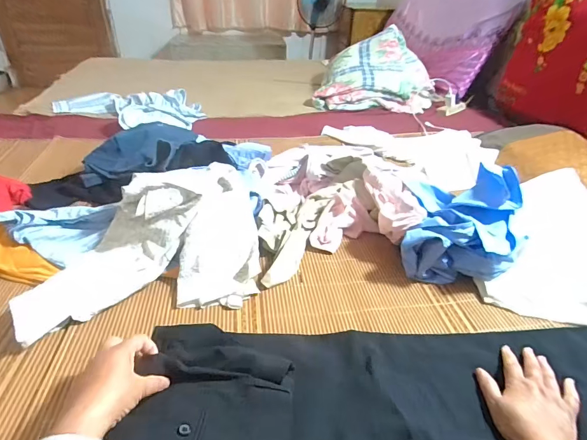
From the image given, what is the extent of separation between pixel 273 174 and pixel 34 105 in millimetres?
1211

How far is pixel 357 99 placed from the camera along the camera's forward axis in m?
1.519

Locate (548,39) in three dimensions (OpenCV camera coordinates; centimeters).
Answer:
(87.3, -61.9, 124.8)

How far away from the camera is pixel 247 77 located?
205.3cm

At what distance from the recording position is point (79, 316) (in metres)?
0.584

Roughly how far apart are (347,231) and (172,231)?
15.62 inches

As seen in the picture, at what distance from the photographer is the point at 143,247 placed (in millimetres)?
678

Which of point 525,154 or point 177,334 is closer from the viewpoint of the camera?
point 177,334

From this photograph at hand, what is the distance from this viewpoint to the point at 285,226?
792mm

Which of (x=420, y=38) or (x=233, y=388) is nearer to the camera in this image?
(x=233, y=388)

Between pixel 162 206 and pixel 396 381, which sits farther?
pixel 162 206

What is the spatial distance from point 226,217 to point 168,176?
0.444 feet

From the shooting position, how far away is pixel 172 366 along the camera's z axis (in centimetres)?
48.4

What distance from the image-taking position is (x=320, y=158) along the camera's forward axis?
994 mm

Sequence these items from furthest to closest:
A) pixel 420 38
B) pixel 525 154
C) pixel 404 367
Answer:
pixel 420 38, pixel 525 154, pixel 404 367

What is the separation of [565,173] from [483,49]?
38.77 inches

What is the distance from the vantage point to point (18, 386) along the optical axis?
1.604 feet

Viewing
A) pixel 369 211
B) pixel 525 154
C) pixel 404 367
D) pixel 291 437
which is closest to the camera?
pixel 291 437

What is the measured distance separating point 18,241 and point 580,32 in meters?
1.598

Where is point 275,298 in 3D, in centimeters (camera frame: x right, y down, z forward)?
(-3.3, 14.2, 65.9)

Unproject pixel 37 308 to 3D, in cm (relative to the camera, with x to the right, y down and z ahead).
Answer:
(-38.9, 13.4, 55.4)

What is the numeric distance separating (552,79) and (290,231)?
44.81 inches

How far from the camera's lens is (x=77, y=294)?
0.600m
